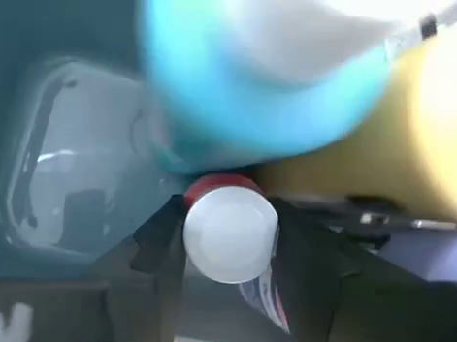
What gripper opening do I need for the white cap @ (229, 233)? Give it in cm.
roughly 2.6 cm
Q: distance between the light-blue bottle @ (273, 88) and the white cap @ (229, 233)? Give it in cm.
roughly 4.4 cm
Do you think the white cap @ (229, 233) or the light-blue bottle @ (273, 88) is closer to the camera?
the light-blue bottle
